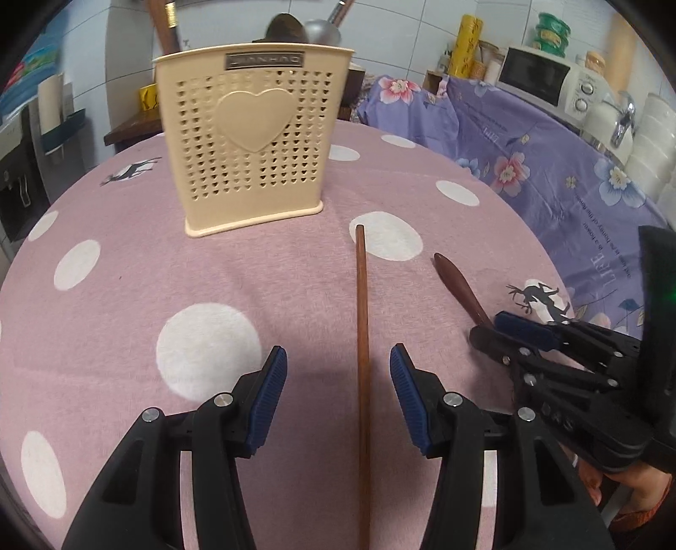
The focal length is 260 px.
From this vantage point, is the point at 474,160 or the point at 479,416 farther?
the point at 474,160

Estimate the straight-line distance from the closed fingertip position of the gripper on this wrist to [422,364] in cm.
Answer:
6.3

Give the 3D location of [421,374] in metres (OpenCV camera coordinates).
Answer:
(0.032, 0.035, 0.093)

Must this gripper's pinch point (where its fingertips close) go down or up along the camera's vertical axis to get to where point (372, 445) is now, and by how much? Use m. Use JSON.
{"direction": "down", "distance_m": 0.053}

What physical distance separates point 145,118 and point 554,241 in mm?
1283

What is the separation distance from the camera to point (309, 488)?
10.1 centimetres

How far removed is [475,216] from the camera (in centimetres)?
30.1

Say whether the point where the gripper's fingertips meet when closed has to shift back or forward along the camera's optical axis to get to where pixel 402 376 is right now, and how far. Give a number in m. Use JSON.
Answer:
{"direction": "back", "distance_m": 0.033}

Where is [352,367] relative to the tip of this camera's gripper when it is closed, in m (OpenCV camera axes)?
(0.009, 0.015, 0.019)

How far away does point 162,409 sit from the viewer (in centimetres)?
11.1

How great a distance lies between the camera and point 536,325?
0.479ft

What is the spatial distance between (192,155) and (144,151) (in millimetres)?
341

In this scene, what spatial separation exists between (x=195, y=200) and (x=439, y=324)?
0.698ft

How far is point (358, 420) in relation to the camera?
0.423 ft

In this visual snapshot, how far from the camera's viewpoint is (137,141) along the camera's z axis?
0.532 metres

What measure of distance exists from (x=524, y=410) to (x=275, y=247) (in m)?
0.198

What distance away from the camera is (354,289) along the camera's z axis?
0.190 metres

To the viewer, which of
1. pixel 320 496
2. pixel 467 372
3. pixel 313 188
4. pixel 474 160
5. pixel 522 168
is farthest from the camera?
pixel 474 160

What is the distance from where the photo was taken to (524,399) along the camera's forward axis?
0.299 ft

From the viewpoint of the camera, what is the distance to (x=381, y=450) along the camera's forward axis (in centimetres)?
11.9

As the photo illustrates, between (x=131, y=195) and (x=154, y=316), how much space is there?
21.0 cm

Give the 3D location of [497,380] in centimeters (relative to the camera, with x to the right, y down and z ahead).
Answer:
(11.6, 7.0, 15.4)

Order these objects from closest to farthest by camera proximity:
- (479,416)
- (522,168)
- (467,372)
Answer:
(479,416)
(467,372)
(522,168)

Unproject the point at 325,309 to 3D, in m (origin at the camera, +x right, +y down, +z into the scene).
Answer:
(-0.009, 0.017, 0.174)

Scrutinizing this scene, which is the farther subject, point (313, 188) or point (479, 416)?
point (313, 188)

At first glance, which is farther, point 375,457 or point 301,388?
point 301,388

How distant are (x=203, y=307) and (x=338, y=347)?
95 mm
